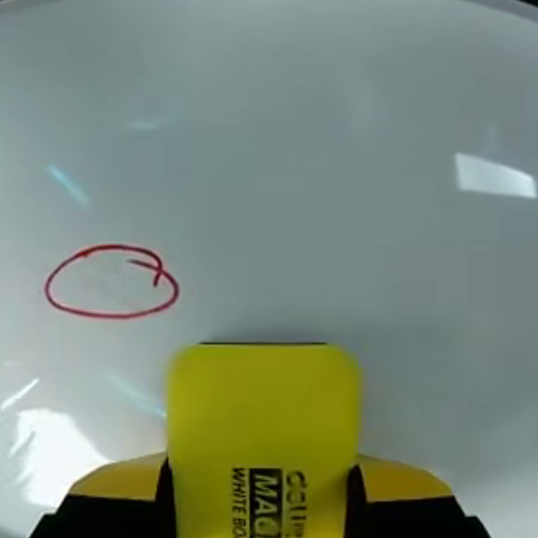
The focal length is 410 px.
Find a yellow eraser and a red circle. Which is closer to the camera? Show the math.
Yellow eraser: at (262, 469), depth ≈ 8.9 cm
Red circle: at (109, 283), depth ≈ 13.0 cm
Comparison: 8.9 < 13.0
Answer: yellow eraser
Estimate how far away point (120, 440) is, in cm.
12.2
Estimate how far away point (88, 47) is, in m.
0.146
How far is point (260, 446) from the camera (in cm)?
9.0
